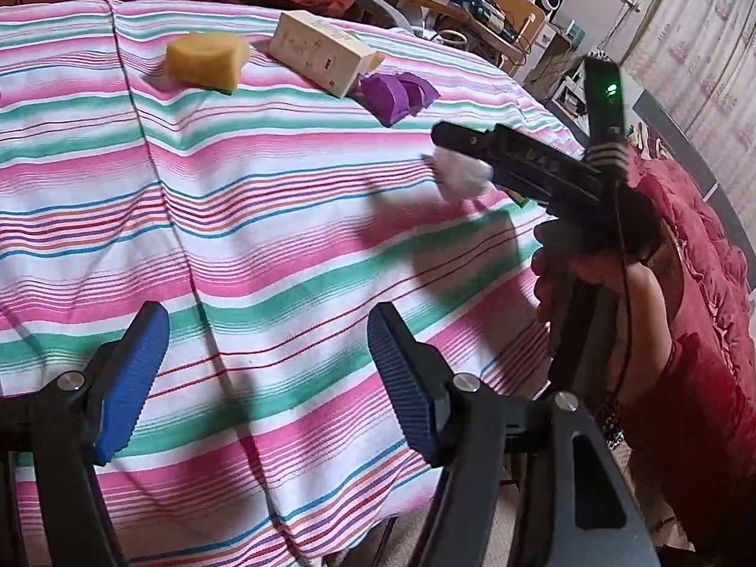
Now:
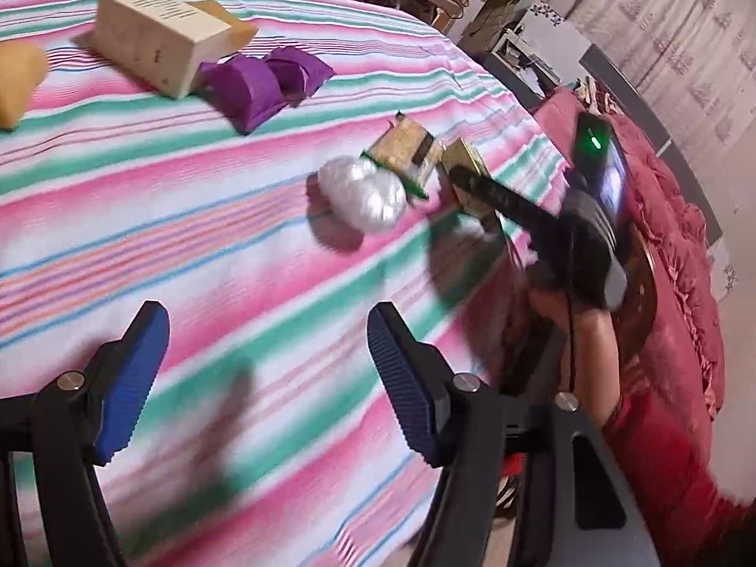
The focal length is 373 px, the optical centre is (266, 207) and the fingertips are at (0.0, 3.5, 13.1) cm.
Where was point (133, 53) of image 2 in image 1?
[306, 60]
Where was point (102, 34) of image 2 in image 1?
[280, 43]
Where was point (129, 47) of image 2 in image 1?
[303, 55]
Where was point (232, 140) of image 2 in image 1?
[382, 128]
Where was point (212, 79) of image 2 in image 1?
[362, 87]
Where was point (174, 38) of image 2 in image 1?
[345, 53]
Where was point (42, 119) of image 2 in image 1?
[251, 91]
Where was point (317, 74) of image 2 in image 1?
[429, 94]
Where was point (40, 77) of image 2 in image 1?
[244, 63]
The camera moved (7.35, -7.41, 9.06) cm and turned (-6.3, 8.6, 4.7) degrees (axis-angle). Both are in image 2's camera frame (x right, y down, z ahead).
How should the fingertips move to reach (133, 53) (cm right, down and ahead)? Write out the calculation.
In image 1: (306, 60)
Lens distortion: too large to triangulate
Estimated depth ≈ 24.6 cm
Right of the camera ≈ -9.9 cm
Down from the camera ≈ -11.4 cm
Offset = (right, down, depth) - fingertips = (-9.9, -11.4, 24.6) - (0.0, 3.5, 13.1) = (-9.9, -14.9, 11.5) cm
If I closed now, would that point be between the fingertips? no
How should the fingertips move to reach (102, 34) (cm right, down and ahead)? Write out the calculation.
In image 1: (280, 43)
Lens distortion: too large to triangulate
Estimated depth ≈ 24.8 cm
Right of the camera ≈ -12.8 cm
Down from the camera ≈ -13.5 cm
Offset = (right, down, depth) - fingertips = (-12.8, -13.5, 24.8) - (0.0, 3.5, 13.1) = (-12.8, -17.0, 11.7) cm
If I closed now, would that point be between the fingertips? no
